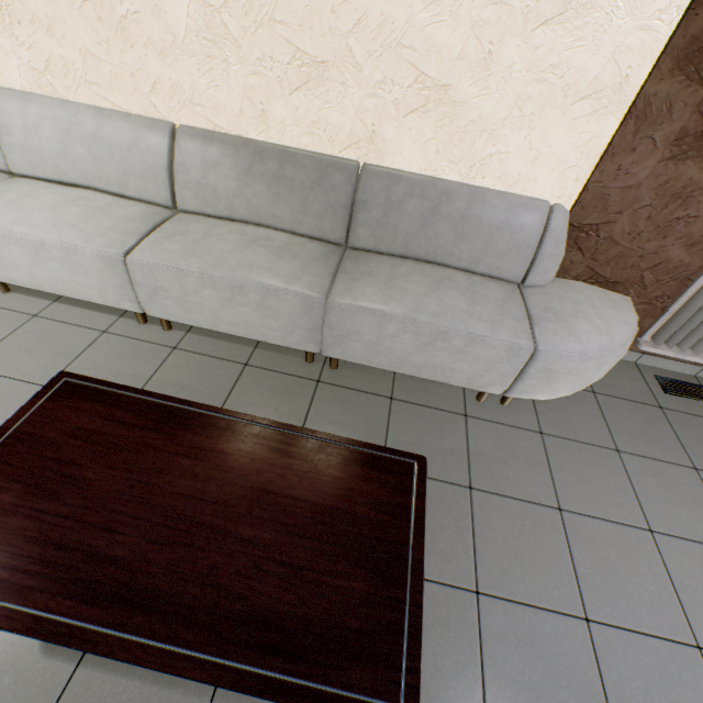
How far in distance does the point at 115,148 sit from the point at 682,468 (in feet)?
13.8

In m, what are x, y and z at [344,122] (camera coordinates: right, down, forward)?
(-0.04, -1.42, 2.18)

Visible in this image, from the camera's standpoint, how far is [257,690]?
0.90 meters

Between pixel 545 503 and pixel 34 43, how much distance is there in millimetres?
4125

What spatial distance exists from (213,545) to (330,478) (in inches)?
17.2

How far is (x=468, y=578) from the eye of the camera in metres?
1.64

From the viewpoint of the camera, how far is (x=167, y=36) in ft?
6.71

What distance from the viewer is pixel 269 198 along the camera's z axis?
2.30 m

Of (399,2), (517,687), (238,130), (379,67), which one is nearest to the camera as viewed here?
(517,687)

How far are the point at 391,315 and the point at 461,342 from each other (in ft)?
1.42

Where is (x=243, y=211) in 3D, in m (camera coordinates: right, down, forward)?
(-0.73, -0.94, 2.37)

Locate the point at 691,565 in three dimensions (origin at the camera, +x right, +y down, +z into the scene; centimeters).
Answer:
(176, 111, 182)

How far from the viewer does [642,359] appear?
2.94m

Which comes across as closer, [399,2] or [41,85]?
[399,2]

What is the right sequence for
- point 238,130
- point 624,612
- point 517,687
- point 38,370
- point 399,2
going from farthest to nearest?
1. point 238,130
2. point 38,370
3. point 399,2
4. point 624,612
5. point 517,687

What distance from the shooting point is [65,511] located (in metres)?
1.13

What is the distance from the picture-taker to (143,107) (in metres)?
2.32

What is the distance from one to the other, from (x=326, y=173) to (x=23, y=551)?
88.2 inches

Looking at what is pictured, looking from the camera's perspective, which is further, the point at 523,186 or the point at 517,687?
the point at 523,186

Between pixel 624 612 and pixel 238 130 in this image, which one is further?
pixel 238 130

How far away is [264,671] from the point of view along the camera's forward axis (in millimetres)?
931

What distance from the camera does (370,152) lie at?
2.26 m

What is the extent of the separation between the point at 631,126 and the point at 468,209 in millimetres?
912
